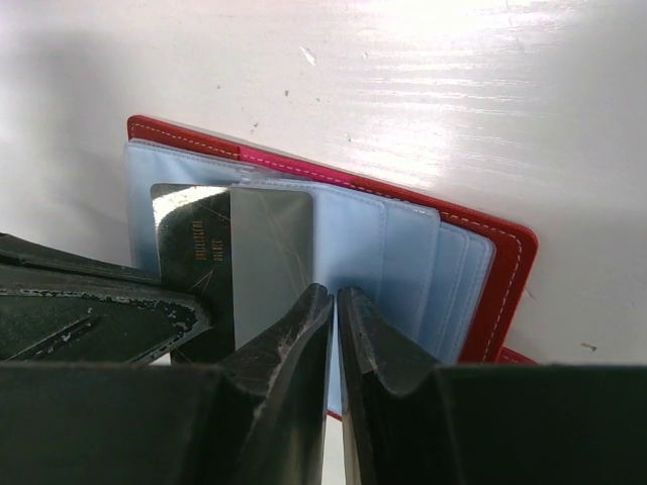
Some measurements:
[INFO] distance between the spot at column 147, row 69 and the credit card at column 257, row 253 (millimetres): 83
[INFO] the spot at column 299, row 150 / the spot at column 307, row 324 distance (millimetres): 66
[INFO] depth at the spot at column 147, row 69 (millimetres): 167
[INFO] further back: the credit card at column 257, row 253 or the spot at column 311, row 341: credit card at column 257, row 253
